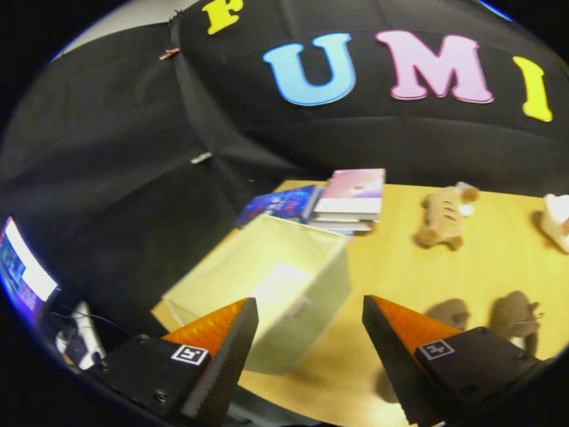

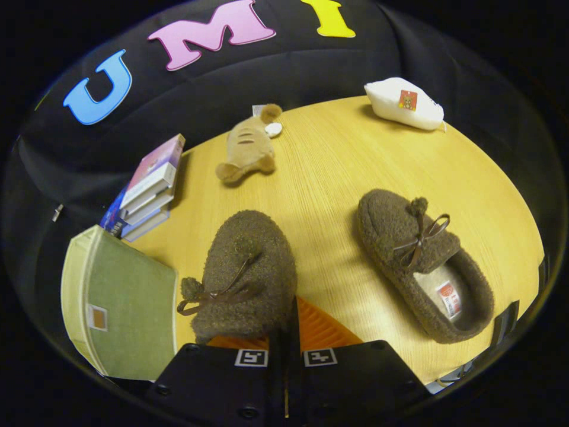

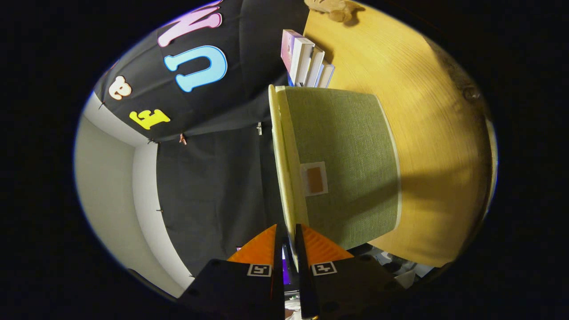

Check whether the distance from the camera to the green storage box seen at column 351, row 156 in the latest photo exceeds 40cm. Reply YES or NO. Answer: NO
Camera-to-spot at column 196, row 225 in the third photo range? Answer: The z-distance from the camera to the spot at column 196, row 225 in the third photo is 91.8cm.
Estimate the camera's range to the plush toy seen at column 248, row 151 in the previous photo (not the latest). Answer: The plush toy seen at column 248, row 151 in the previous photo (not the latest) is at a depth of 34.8cm.
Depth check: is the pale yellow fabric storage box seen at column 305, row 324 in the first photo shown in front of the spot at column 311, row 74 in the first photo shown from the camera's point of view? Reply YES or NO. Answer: YES
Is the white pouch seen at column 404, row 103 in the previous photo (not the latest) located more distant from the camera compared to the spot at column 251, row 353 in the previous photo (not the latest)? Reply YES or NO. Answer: YES
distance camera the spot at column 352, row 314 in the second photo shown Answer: The estimated depth of the spot at column 352, row 314 in the second photo shown from the camera is 17.9cm.
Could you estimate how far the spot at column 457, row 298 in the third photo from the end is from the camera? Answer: Seen from the camera, the spot at column 457, row 298 in the third photo from the end lies at a depth of 27.8cm.
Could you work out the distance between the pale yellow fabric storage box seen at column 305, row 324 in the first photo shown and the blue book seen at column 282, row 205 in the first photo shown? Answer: The pale yellow fabric storage box seen at column 305, row 324 in the first photo shown and the blue book seen at column 282, row 205 in the first photo shown are 45.7cm apart.
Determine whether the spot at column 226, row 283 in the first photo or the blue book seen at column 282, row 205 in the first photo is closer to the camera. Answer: Of the blue book seen at column 282, row 205 in the first photo and the spot at column 226, row 283 in the first photo, the one nearer the lens is the spot at column 226, row 283 in the first photo.
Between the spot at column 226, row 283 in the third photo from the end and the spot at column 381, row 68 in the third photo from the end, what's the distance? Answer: The actual distance between the spot at column 226, row 283 in the third photo from the end and the spot at column 381, row 68 in the third photo from the end is close to 80.7cm.
